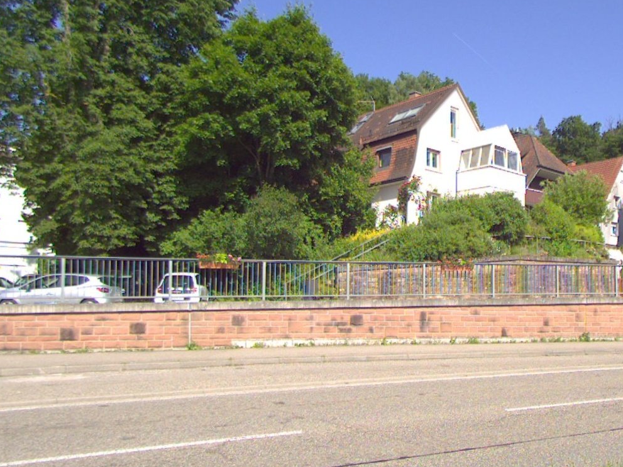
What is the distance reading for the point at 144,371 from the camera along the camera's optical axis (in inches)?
432

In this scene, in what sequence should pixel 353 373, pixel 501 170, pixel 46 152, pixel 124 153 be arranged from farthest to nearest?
1. pixel 501 170
2. pixel 46 152
3. pixel 124 153
4. pixel 353 373

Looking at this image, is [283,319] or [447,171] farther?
[447,171]

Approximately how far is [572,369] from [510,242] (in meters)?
15.7

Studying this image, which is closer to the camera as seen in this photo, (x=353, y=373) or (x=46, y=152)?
(x=353, y=373)

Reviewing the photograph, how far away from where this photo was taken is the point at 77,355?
12.5 m

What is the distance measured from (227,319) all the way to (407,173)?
1538 cm

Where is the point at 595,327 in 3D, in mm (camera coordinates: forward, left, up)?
(18629, -9008, -2837)

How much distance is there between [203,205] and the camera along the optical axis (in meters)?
29.9

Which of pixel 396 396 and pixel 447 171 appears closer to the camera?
pixel 396 396

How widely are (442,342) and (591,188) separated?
2279 cm

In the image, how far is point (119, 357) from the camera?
1196 centimetres

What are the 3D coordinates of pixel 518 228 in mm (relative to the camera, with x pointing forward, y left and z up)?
(27087, -9302, 259)

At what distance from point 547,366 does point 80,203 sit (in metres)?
22.1

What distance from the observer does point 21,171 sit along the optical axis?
28689 millimetres

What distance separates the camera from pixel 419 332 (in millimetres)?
17072

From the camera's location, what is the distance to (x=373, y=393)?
8.71 m

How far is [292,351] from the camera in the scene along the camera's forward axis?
13.4 metres

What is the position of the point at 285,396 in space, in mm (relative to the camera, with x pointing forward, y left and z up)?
(8541, 348, -2173)

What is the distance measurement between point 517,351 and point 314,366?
5.71m

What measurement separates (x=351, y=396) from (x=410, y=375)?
2.50 meters

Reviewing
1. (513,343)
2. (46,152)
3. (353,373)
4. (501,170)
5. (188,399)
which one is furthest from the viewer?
(501,170)

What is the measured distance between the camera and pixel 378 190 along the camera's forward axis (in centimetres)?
3572
